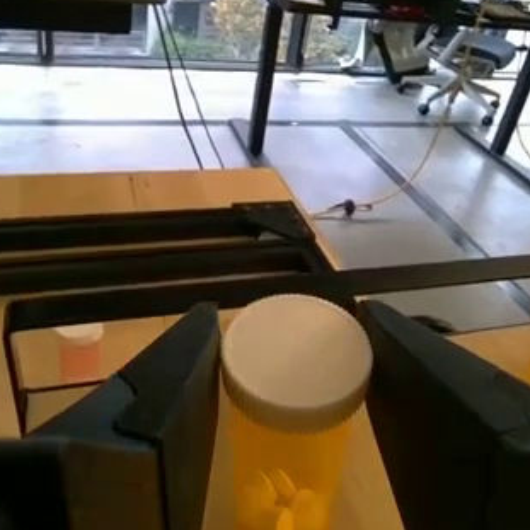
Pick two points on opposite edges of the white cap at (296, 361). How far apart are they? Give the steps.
Physical span ≈ 2.4 cm
Edges: (296, 295), (296, 430)
Apparent span = 430 - 295 = 135 px
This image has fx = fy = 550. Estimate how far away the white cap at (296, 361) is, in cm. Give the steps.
Distance = focal length × physical span / apparent span = 550 × 2.4 / 135 = 9.8 cm
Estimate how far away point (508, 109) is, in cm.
287.4
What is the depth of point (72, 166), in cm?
231.1
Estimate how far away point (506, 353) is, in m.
0.188
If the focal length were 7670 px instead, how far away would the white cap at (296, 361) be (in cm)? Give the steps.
Distance = focal length × physical span / apparent span = 7670 × 2.4 / 135 = 136.4 cm
